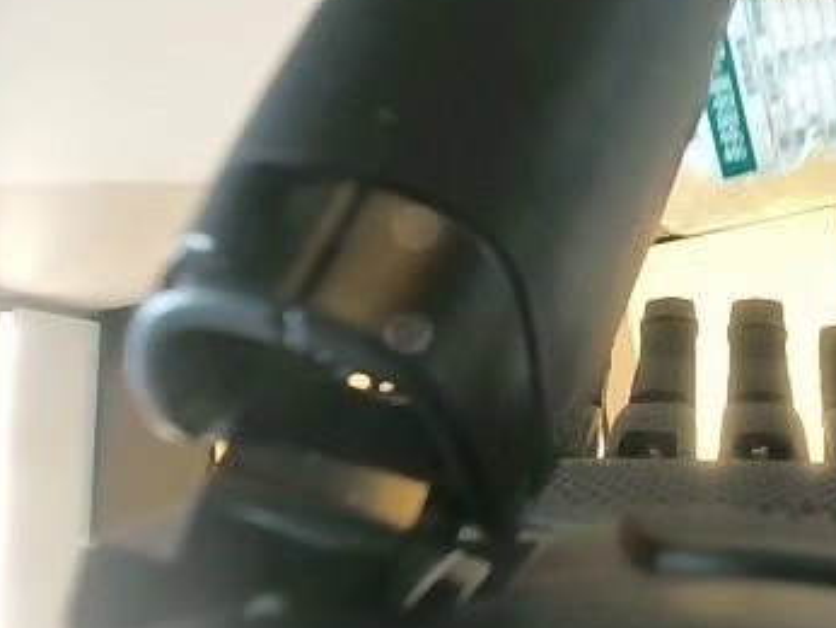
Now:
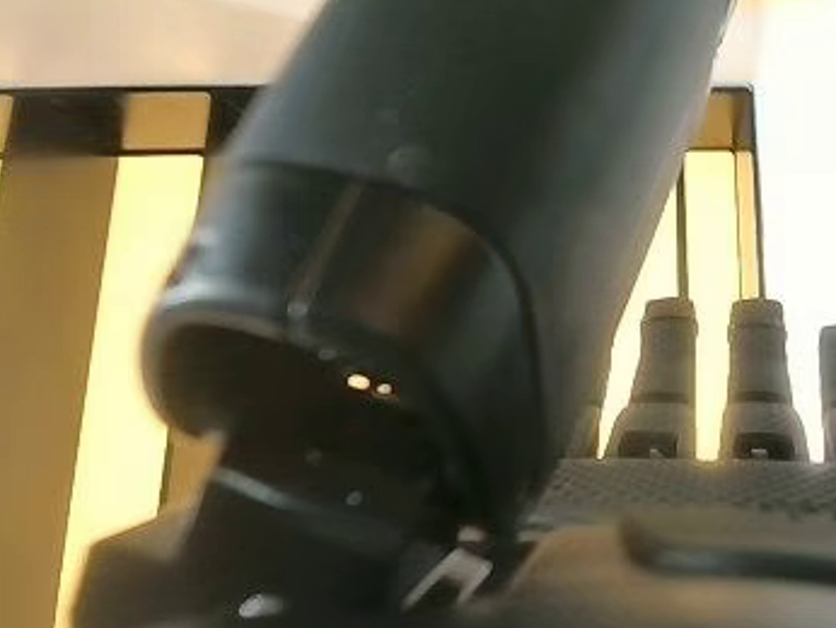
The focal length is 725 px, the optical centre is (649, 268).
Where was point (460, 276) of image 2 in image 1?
on the gripper
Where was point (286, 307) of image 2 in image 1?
on the gripper
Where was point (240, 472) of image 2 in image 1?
on the gripper
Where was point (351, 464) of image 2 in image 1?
on the gripper
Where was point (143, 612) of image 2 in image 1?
on the gripper
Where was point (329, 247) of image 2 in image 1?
on the gripper
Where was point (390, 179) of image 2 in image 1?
on the gripper
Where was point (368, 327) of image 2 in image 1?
on the gripper
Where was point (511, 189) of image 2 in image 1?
on the gripper
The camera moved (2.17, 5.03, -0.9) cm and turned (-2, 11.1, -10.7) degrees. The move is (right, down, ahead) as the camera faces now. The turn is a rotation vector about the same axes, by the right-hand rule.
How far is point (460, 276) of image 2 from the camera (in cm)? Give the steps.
Same point in image 1: it moves with the camera, so can't triangulate
Depth ≈ 5.0 cm
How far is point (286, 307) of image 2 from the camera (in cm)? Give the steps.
Same point in image 1: it moves with the camera, so can't triangulate
Depth ≈ 4.8 cm
